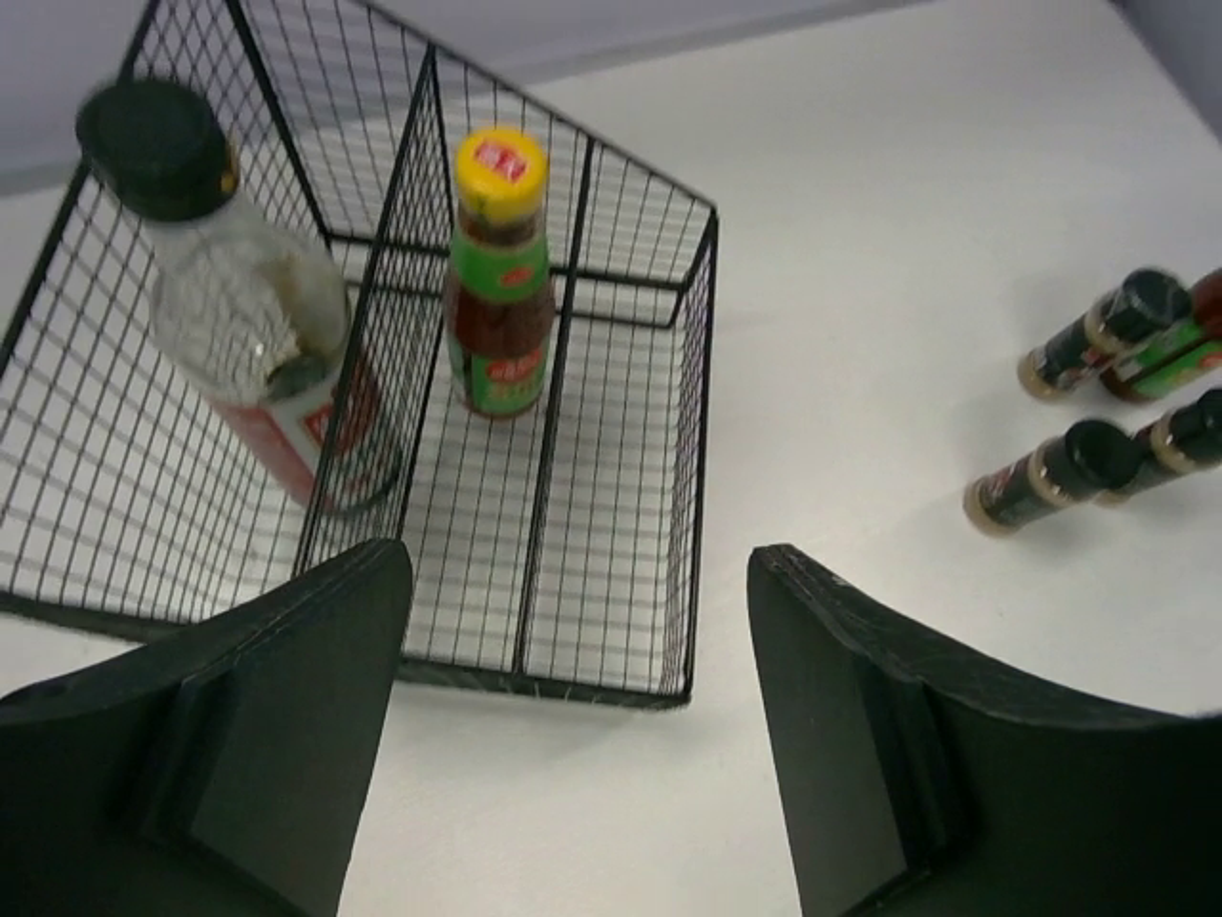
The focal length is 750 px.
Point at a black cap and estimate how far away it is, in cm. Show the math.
Pixel: (149, 138)
Edges: (100, 179), (216, 121)
Size in pixels = √((216 − 100)² + (179 − 121)²) = 130 px
Physical size ≈ 3.0 cm
Distance from the camera = focal length × physical size ÷ size in pixels = 750 × 3.0 ÷ 130 = 17.3 cm
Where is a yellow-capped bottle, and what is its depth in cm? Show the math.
Pixel: (499, 281)
Edges: (449, 273), (548, 273)
Size in pixels = 548 − 449 = 99 px
Physical size ≈ 4.1 cm
Distance from the camera = focal length × physical size ÷ size in pixels = 750 × 4.1 ÷ 99 = 31.1 cm
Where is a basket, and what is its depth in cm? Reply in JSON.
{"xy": [558, 568], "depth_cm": 43.7}
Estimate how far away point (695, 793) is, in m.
0.41
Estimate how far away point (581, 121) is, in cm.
55.1
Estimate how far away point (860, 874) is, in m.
0.09
